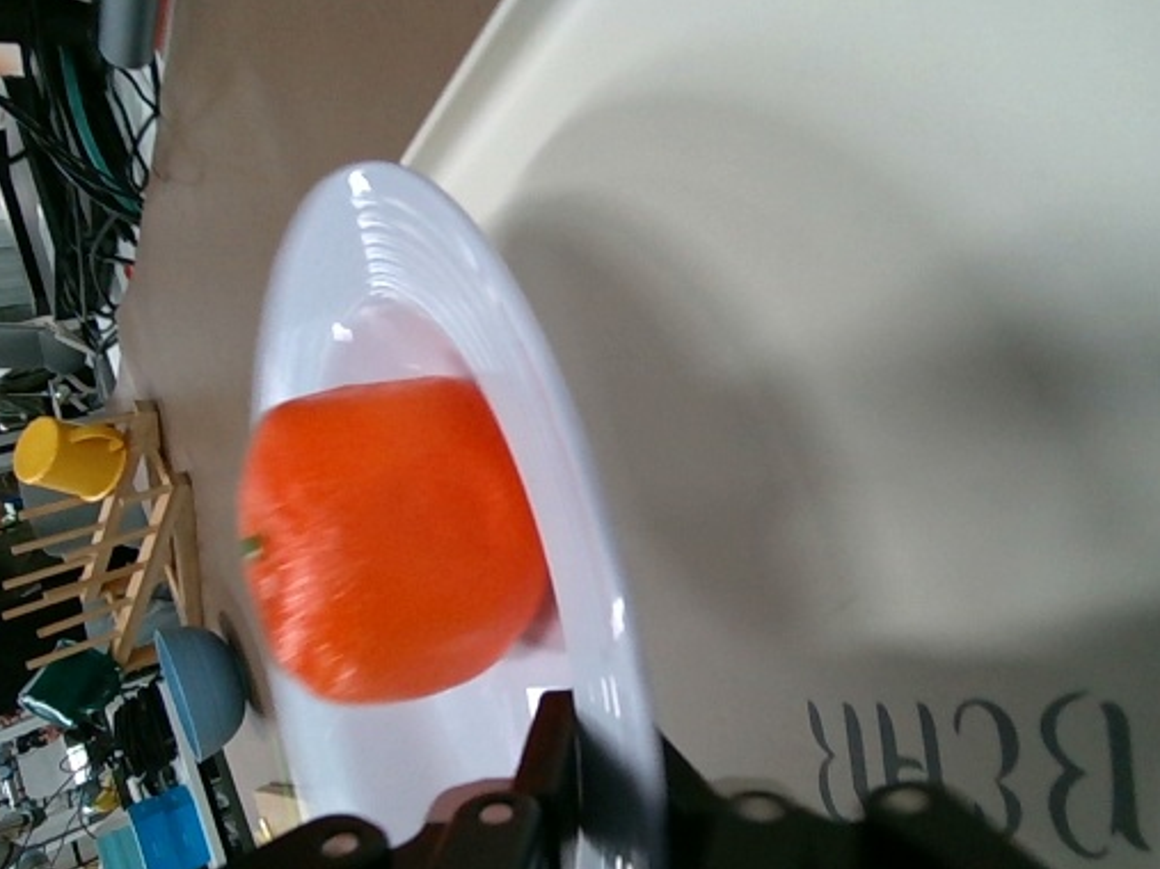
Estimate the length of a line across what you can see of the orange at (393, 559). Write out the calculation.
Actual span ≈ 6.4 cm
Edge pixels: (351, 388), (427, 694)
Span in pixels = √((427 − 351)² + (694 − 388)²) = 315 px
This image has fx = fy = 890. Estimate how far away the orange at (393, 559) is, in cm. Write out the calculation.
Distance = focal length × actual span / span in pixels = 890 × 6.4 / 315 = 18.1 cm
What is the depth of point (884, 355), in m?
0.164
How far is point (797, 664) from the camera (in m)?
0.205
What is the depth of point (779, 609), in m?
0.206
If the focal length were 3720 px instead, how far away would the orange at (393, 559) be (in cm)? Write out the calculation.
Distance = focal length × actual span / span in pixels = 3720 × 6.4 / 315 = 75.6 cm
